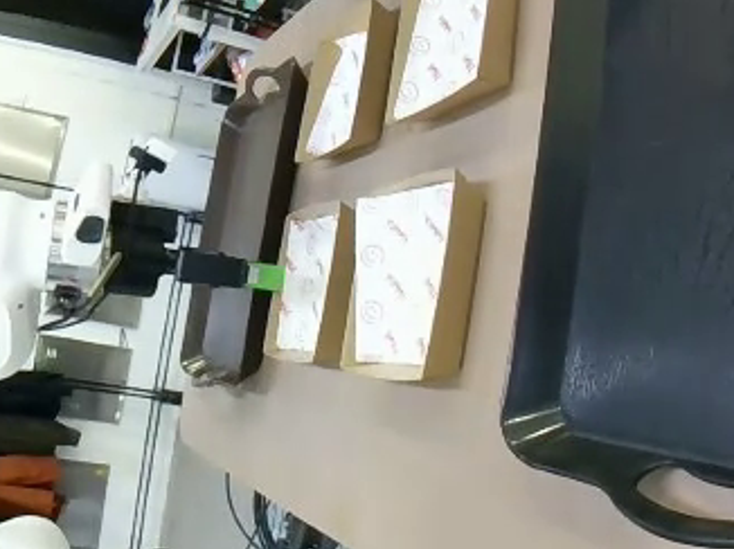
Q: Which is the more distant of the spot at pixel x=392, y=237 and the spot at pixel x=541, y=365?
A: the spot at pixel x=392, y=237
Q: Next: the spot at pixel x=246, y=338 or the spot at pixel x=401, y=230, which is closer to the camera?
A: the spot at pixel x=401, y=230
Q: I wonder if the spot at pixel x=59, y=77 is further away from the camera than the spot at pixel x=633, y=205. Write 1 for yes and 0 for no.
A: 1
